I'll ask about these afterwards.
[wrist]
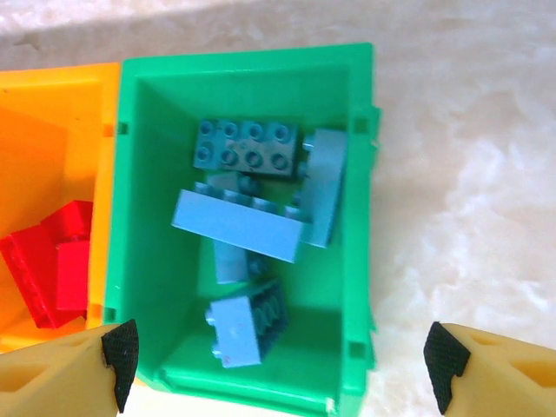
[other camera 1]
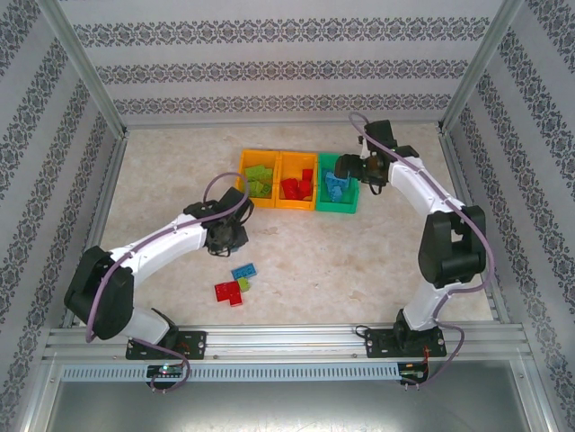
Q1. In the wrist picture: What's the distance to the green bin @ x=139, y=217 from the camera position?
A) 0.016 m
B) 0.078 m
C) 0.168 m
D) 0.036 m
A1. C

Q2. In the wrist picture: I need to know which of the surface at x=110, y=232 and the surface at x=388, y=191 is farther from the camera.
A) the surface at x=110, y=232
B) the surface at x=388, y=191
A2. B

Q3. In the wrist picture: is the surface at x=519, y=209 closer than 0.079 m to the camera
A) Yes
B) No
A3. B

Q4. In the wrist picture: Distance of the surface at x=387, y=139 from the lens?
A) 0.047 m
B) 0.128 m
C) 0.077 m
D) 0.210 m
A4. D

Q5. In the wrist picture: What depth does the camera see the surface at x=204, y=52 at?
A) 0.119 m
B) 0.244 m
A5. B

